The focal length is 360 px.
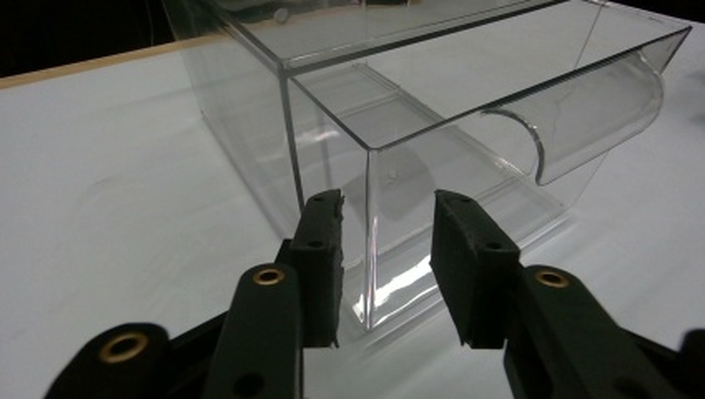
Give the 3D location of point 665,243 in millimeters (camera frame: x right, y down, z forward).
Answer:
(172, 24, 194)

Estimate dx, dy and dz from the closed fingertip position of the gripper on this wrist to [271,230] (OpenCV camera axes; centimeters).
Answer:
(-5.5, 1.1, 8.8)

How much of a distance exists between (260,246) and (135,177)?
0.352ft

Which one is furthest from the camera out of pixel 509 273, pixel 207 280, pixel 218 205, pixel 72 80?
pixel 72 80

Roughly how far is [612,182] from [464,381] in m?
0.171

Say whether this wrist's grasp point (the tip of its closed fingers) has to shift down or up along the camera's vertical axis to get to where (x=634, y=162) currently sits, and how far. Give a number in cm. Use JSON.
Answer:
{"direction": "up", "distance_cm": 3.2}

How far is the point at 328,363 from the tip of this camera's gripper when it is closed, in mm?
75

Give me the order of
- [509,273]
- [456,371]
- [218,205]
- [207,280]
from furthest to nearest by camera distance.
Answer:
[218,205] > [207,280] > [456,371] > [509,273]

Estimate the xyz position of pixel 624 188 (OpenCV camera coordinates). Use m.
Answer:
(0.173, -0.006, 0.225)

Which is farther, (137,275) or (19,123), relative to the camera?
(19,123)

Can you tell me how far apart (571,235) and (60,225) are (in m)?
0.287

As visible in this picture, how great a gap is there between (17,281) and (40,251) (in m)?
0.018

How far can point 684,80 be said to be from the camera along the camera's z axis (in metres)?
0.326

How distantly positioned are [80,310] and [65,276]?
25 millimetres

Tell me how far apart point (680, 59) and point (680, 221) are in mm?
257

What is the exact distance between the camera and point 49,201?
0.711 feet

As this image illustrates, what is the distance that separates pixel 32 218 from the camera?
207mm

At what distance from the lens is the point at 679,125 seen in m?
0.275

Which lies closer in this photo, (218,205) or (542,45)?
(542,45)

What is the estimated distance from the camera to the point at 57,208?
0.213 meters

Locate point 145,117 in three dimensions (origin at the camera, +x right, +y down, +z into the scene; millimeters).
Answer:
(-162, -64, 282)

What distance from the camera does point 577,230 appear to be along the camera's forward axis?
20.1 centimetres

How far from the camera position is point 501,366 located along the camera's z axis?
14.8 centimetres

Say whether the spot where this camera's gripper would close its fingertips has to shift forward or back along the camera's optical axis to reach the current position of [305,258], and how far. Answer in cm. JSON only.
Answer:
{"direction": "back", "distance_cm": 3.9}

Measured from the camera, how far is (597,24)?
0.539 ft

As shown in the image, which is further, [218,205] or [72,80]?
[72,80]

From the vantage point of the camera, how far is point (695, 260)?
187 millimetres
